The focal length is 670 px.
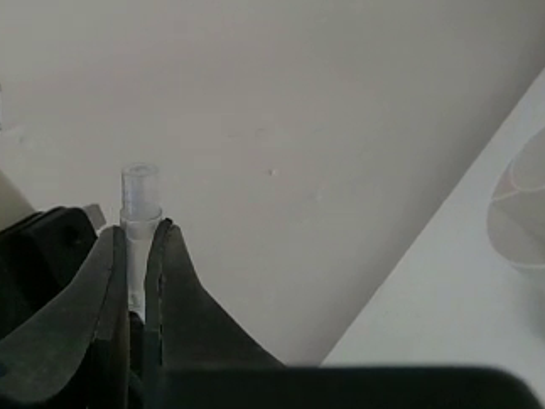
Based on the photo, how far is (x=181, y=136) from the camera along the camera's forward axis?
756 millimetres

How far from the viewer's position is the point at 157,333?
8.5 cm

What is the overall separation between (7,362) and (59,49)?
698 mm

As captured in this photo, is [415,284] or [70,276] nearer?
[70,276]

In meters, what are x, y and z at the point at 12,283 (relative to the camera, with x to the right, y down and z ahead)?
(-0.084, 0.026, 0.208)

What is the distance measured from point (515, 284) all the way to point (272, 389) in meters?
0.62

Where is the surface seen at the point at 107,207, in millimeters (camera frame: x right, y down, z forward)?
(-190, 3, 753)

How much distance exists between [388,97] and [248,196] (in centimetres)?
19.9

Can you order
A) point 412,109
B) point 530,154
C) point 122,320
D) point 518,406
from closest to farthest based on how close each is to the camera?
1. point 518,406
2. point 122,320
3. point 530,154
4. point 412,109

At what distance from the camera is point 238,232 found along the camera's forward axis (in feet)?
2.58

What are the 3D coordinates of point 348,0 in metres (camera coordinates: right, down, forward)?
(0.086, -0.233, 0.767)

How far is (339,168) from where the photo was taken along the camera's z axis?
0.80m

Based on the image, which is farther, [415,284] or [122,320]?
[415,284]

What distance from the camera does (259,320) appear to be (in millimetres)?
811

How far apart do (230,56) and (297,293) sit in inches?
11.38

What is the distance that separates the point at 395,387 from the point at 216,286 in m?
0.77

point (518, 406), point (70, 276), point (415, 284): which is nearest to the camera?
point (518, 406)

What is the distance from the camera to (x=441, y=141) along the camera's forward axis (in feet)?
2.68

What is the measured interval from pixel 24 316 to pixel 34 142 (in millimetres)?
561

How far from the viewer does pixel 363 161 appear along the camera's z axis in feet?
2.63

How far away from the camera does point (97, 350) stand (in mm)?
79

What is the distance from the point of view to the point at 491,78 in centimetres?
81.5

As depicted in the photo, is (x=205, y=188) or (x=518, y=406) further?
(x=205, y=188)
